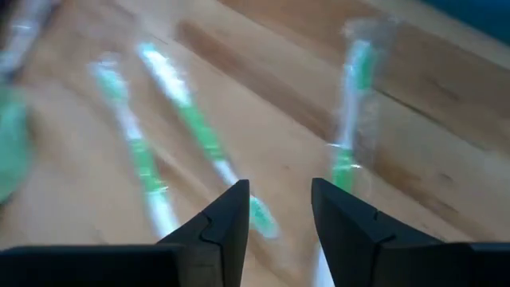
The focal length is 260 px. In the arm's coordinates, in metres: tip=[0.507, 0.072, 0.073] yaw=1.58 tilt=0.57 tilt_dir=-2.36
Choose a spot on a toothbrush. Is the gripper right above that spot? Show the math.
Toothbrush: pixel (165, 74)
Going straight down, the gripper lands at: (319, 174)
Offset right in the image: about -0.126 m
Offset up in the image: about 0.080 m
Image right, in the arm's axes = (cos(yaw), sin(yaw)) = (cos(1.58), sin(1.58)) = (-0.009, 1.000)
Image up, in the arm's axes = (-sin(yaw), cos(yaw)) = (-1.000, -0.009)
Move = offset right * image right + offset up * image up = -0.126 * (-0.009, 1.000) + 0.080 * (-1.000, -0.009) = (-0.079, -0.127) m
Target = tip + move = (0.507, 0.072) + (-0.079, -0.127) = (0.428, -0.055) m
Length of the move = sqrt((-0.079)^2 + (-0.127)^2) = 0.150 m
Lined up (within 0.02 m)? 0.150 >= 0.02, so no
